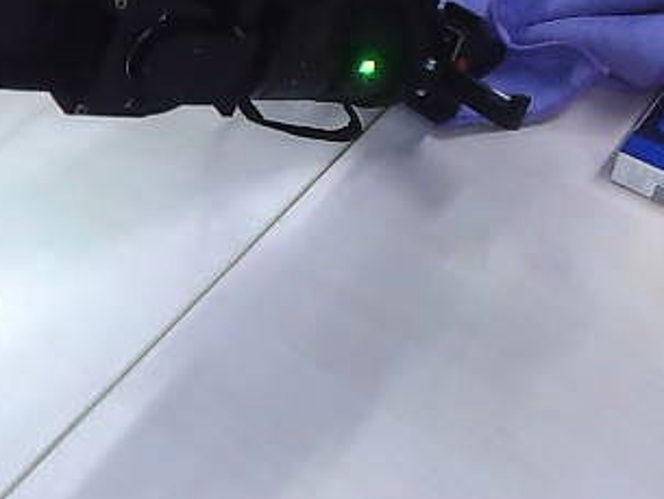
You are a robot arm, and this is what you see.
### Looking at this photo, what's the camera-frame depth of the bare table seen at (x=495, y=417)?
18.2 in.

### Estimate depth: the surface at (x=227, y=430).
17.8 in.

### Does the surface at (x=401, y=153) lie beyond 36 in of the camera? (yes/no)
No.

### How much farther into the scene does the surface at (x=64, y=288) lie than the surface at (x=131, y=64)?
4.2 in.

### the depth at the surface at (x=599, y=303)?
19.8 in.

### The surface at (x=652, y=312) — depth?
19.7 in.

